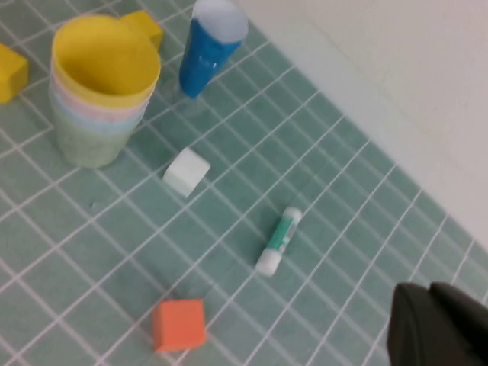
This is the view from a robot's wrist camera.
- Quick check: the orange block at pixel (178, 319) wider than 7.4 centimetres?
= No.
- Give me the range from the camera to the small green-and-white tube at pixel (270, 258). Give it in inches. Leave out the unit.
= 18.6
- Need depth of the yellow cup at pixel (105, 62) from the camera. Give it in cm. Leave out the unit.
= 40.0
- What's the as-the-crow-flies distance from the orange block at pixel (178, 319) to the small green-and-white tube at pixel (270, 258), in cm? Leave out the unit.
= 12.6
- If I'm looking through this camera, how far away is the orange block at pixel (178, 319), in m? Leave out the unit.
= 0.385
